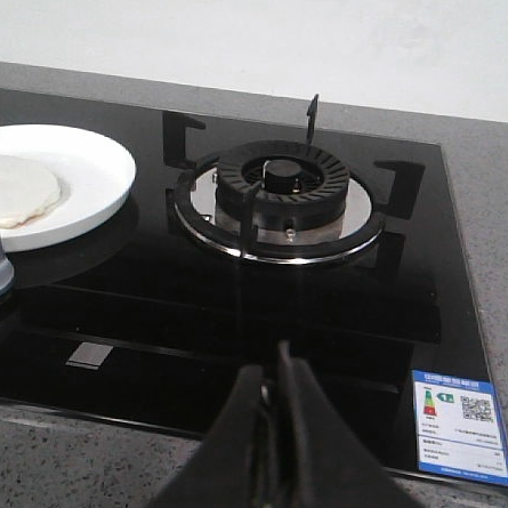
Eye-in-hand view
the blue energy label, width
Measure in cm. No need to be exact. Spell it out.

Five centimetres

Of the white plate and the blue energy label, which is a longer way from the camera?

The white plate

